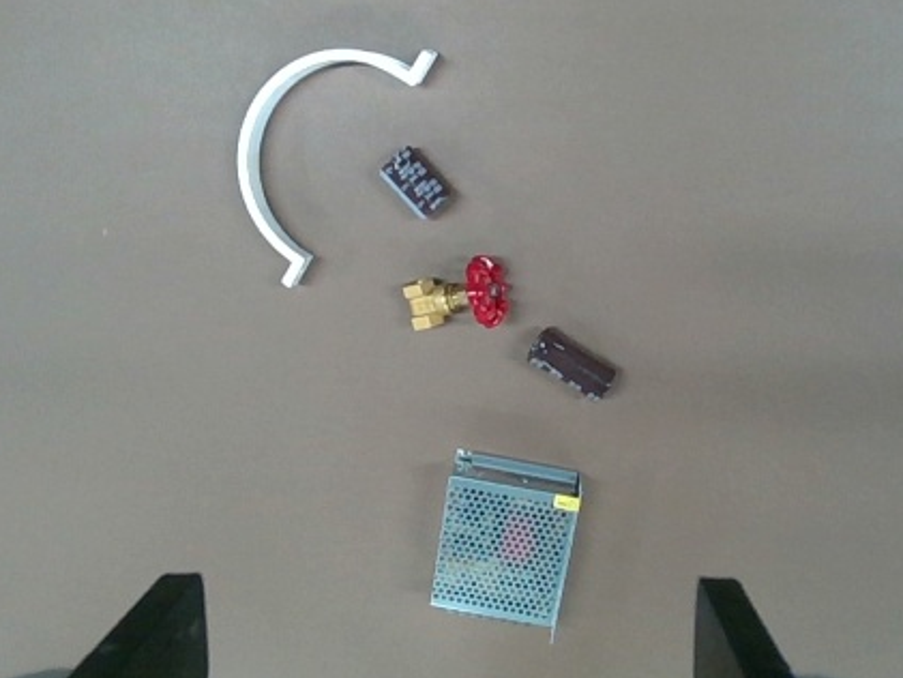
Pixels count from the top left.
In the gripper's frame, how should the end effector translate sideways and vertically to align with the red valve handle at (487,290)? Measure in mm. 1 mm left; 38 mm up
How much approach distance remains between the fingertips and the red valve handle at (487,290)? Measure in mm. 425 mm
